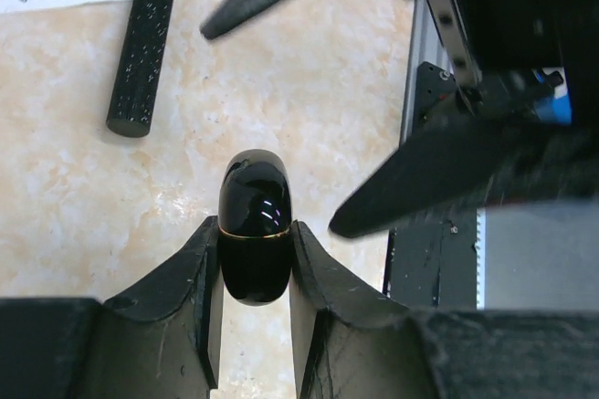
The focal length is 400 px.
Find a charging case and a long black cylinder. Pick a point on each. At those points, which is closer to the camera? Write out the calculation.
Charging case: pixel (255, 200), depth ≈ 11.3 cm
Long black cylinder: pixel (138, 47), depth ≈ 37.1 cm
Compare the depths: 11.3 < 37.1
Answer: charging case
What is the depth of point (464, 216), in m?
0.478
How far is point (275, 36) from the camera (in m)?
0.478
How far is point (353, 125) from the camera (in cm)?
47.5
